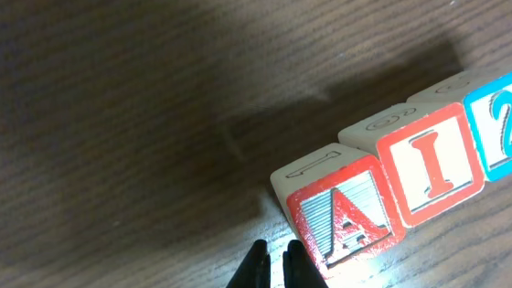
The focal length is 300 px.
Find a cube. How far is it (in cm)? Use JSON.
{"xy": [332, 188], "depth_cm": 8.4}
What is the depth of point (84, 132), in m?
0.099
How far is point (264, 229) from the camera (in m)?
0.114
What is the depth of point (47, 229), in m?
0.101
